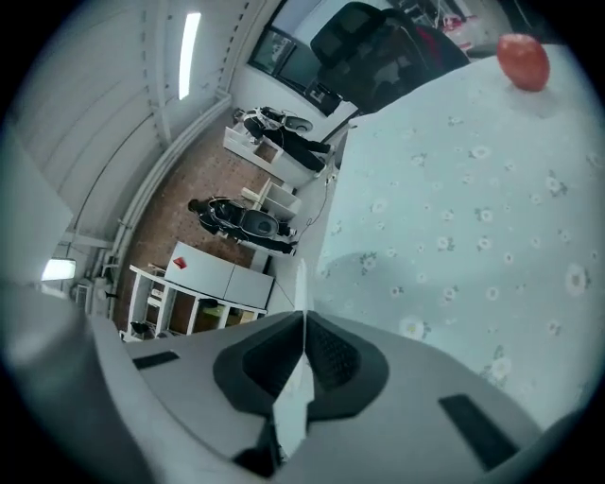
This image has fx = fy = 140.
Report the depth value at the spot at pixel x=204, y=182. (in meters)
=> Roughly 2.23 m.
Find the depth of the spot at pixel x=297, y=256. (in meters)
=> Roughly 1.97 m.
Need depth of the spot at pixel x=204, y=292 from the camera. (in meters)
=> Roughly 1.60 m.
I want to know how far the spot at pixel x=285, y=284 is from the camera. (in meters)
=> Roughly 1.92 m.
